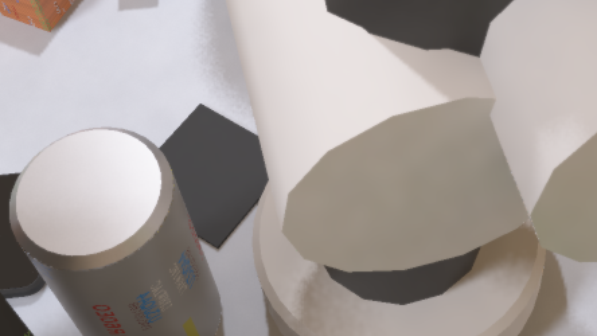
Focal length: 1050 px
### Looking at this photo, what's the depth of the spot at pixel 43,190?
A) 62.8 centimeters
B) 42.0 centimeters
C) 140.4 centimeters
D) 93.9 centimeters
B

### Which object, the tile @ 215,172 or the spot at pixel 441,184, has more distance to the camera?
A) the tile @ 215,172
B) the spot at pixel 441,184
A

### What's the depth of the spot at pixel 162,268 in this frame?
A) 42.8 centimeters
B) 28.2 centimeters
A

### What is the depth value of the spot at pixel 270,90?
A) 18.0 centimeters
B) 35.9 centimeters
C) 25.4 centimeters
B

